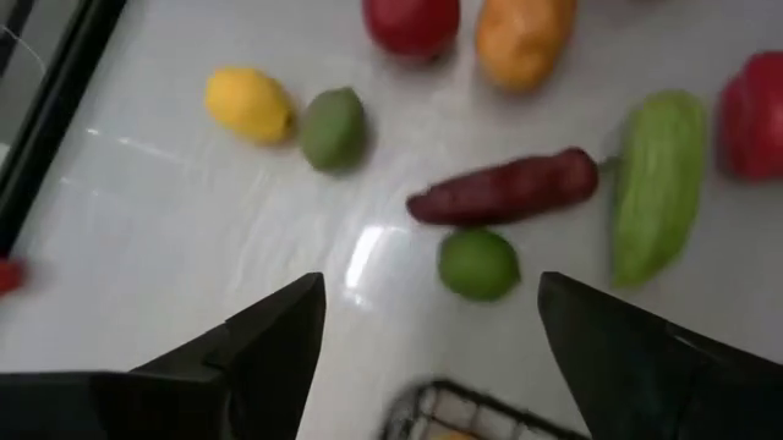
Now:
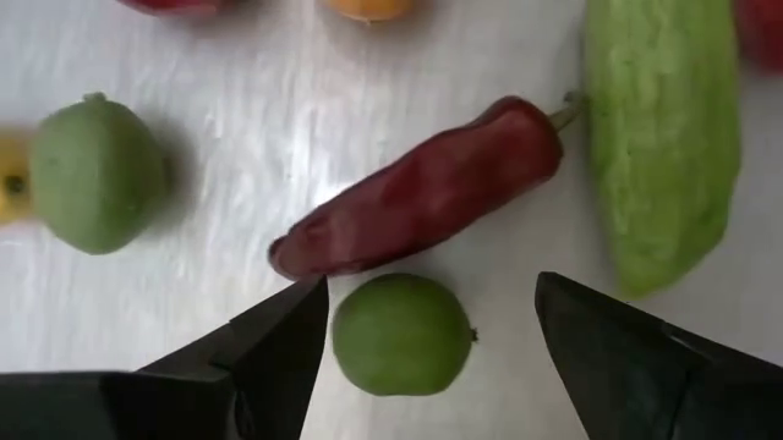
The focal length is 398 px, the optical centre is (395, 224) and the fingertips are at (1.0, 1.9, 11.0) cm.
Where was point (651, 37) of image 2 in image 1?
[659, 135]
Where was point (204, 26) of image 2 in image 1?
[407, 70]
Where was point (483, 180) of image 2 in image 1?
[549, 187]
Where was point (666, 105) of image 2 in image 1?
[660, 171]
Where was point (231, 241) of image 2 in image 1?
[385, 187]
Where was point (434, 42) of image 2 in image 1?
[540, 107]
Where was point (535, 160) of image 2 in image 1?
[581, 184]
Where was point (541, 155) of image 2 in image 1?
[586, 182]
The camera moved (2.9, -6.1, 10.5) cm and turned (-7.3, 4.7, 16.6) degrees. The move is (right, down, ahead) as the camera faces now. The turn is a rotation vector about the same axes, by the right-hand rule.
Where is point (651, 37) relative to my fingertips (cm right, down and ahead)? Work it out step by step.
Same point in image 1: (659, 135)
Lens distortion: small
Corrected for the turn = (659, 135) rotated by (7.3, -4.7, -16.6) degrees = (583, 18)
Parallax in x = 583 - 651 = -68 px
Pixels from centre = 583 - 395 = 188 px
Depth = (focal length * move right - pixels from centre * move ahead) / parallax = (398 * 2.9 - 188 * 10.5) / (-68) = (1154.2 - 1974) / (-68) = -819.8 / (-68) = 12.1 cm
Right of the camera ≈ 7.9 cm
Down from the camera ≈ -5.8 cm
From the fingertips = (right, down, depth) - fingertips = (7.9, -5.8, 12.1) - (1.0, 1.9, 11.0) = (6.9, -7.7, 1.1) cm
Would closing now pinch that exact spot? no
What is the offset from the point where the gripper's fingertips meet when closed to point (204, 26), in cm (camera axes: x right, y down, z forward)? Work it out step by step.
Same point in image 1: (407, 70)
Lens distortion: small
Corrected for the turn = (407, 70) rotated by (7.3, -4.7, -16.6) degrees = (319, 16)
Parallax in x = 319 - 204 = 115 px
Pixels from centre = 319 - 395 = -76 px
Depth = (focal length * move right - pixels from centre * move ahead) / parallax = (398 * 2.9 - (-76) * 10.5) / 115 = (1154.2 - (-798)) / 115 = 1952.2 / 115 = 17.0 cm
Right of the camera ≈ -8.3 cm
Down from the camera ≈ -8.6 cm
From the fingertips = (right, down, depth) - fingertips = (-8.3, -8.6, 17.0) - (1.0, 1.9, 11.0) = (-9.3, -10.5, 6.0) cm
Would closing now pinch that exact spot? no
